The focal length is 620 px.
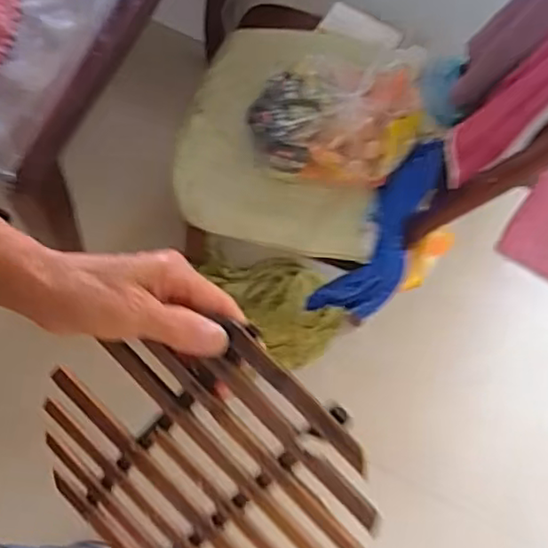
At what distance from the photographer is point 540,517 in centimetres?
147.2

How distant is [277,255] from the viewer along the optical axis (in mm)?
1575

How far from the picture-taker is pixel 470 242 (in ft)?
5.60

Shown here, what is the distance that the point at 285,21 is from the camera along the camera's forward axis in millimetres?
1246

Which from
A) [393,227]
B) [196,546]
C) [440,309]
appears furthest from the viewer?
[440,309]

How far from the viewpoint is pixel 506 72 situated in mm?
982

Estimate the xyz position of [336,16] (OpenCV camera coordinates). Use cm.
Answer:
(11.6, -51.0, 128.6)

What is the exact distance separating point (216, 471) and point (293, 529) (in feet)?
0.21

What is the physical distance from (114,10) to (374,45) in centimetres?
60.3

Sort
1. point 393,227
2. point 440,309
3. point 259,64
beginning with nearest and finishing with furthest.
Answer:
1. point 393,227
2. point 259,64
3. point 440,309

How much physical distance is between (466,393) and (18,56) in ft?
4.21

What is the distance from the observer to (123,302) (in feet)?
1.19

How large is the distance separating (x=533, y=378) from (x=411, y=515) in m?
0.46

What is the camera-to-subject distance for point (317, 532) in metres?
0.41

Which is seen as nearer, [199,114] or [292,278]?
[199,114]

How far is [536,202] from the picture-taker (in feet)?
5.66

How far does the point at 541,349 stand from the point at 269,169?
94.1 centimetres

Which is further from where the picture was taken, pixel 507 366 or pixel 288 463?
pixel 507 366

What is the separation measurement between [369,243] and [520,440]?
0.75 metres

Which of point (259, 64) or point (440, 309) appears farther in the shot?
point (440, 309)

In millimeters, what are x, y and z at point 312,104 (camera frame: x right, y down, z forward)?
(58, -283, 1072)

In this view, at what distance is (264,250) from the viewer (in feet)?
5.18

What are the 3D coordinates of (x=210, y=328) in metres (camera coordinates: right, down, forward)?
(-0.039, 0.033, 0.370)
